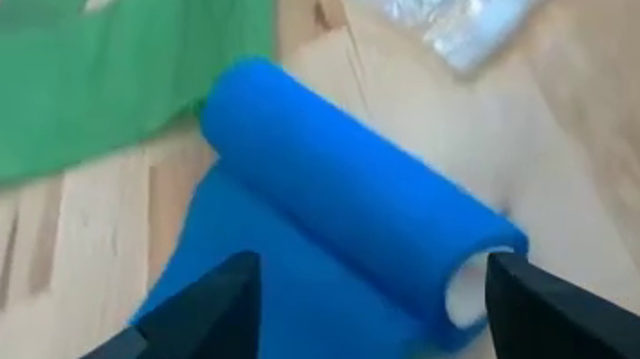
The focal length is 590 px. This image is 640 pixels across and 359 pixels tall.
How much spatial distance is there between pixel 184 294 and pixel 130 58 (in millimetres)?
189

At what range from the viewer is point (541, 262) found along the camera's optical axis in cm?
13.1

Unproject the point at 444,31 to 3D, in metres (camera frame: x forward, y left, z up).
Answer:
(0.178, -0.038, 0.045)

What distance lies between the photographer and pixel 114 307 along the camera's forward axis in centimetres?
18.7

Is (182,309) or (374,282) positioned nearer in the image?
(182,309)

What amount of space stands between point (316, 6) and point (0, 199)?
0.520 ft

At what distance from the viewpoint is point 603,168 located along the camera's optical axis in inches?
5.31

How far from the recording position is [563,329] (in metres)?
0.077

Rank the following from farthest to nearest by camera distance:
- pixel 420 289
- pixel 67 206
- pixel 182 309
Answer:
pixel 67 206 → pixel 420 289 → pixel 182 309

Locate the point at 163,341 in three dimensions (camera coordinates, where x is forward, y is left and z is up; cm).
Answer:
(7.1, 1.9, -2.0)

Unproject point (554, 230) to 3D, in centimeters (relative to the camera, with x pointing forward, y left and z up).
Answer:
(13.3, -5.4, -1.2)

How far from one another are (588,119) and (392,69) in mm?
62

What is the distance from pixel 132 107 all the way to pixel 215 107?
0.087 metres

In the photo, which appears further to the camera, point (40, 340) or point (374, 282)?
point (40, 340)

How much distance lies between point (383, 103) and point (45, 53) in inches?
7.70

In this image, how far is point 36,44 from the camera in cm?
29.6

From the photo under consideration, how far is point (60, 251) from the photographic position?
214 mm

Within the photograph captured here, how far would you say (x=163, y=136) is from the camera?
0.722 ft

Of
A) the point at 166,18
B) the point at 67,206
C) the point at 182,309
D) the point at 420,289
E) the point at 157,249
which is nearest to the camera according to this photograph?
the point at 182,309

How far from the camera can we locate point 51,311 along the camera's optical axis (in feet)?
0.659

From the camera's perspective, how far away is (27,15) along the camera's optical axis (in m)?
0.331

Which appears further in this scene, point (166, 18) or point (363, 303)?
point (166, 18)

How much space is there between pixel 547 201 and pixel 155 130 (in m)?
0.147
